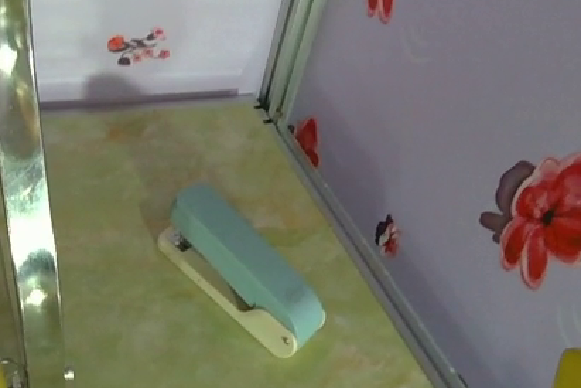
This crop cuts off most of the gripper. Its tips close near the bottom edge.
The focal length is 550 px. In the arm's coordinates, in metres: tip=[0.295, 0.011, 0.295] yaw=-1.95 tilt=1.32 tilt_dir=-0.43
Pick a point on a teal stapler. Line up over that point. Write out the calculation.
Teal stapler: pixel (239, 269)
Spot straight below the gripper: below the image
Offset right in the image: about 0.021 m
Offset up in the image: about 0.221 m
Image right, in the arm's axes = (cos(yaw), sin(yaw)) = (cos(-1.95), sin(-1.95)) = (-0.370, -0.929)
Image up, in the arm's axes = (-sin(yaw), cos(yaw)) = (0.929, -0.370)
Move = offset right * image right + offset up * image up = 0.021 * (-0.370, -0.929) + 0.221 * (0.929, -0.370) = (0.198, -0.101) m
Goal = tip + move = (0.295, 0.011) + (0.198, -0.101) = (0.493, -0.090) m
Distance to move = sqrt(0.198^2 + (-0.101)^2) = 0.222 m
Lined up before moving (within 0.02 m)? 0.222 >= 0.02, so no
